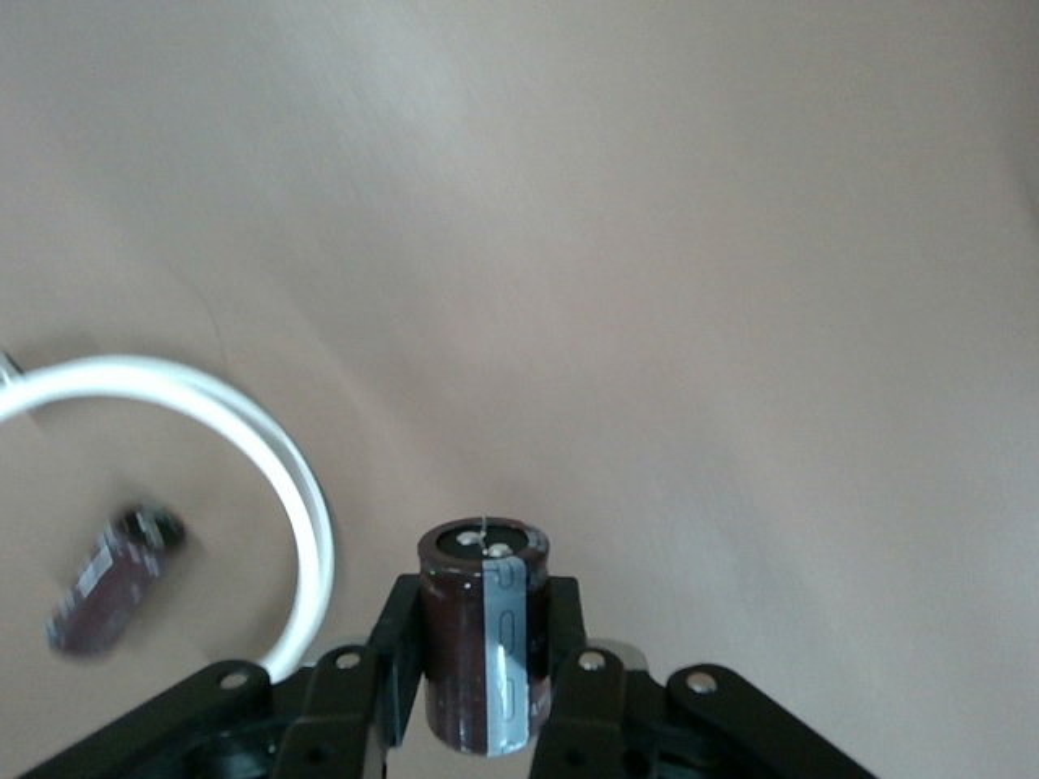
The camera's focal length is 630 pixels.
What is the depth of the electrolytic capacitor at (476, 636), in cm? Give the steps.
Actual size ≈ 2.6 cm
Endpoints: (426, 636), (538, 636)
Apparent size = 538 - 426 = 112 px
Distance = focal length × actual size / apparent size = 630 × 2.6 / 112 = 14.6 cm
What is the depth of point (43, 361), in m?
0.26
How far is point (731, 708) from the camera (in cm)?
10.3
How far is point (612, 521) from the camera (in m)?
0.28
